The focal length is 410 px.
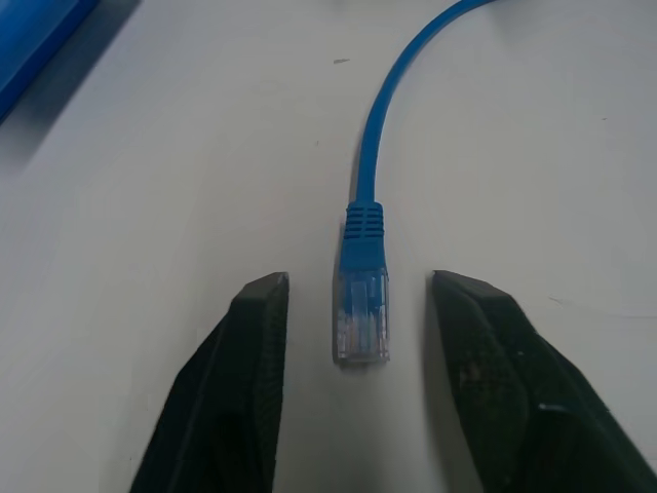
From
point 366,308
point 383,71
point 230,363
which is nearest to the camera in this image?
point 230,363

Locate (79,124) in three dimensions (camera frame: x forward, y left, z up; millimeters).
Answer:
(140, 87, 43)

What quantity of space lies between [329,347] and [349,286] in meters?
0.015

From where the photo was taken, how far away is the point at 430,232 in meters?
0.108

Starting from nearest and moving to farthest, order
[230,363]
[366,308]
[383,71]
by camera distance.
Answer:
1. [230,363]
2. [366,308]
3. [383,71]

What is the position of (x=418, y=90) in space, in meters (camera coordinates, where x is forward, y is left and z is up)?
(0.136, -0.030, 0.053)

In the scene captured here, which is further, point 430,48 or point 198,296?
point 430,48

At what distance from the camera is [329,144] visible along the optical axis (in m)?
0.125

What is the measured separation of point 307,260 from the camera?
0.106 metres

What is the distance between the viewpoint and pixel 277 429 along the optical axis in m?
0.082

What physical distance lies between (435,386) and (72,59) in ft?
0.582

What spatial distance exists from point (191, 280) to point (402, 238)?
0.056 meters

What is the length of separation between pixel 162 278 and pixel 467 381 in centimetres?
7.9

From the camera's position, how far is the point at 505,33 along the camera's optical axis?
15.5 centimetres

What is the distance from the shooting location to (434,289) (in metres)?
0.094

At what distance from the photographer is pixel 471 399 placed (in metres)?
0.082

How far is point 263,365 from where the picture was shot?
70 millimetres

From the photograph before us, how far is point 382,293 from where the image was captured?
9.5 cm

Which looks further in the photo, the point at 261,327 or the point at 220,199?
the point at 220,199

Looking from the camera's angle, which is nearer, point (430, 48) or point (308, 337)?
point (308, 337)

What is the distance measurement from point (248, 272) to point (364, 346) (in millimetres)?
36

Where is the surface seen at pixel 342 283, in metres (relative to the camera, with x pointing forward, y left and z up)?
(0.097, -0.003, -0.009)

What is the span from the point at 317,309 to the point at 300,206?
3.1 centimetres
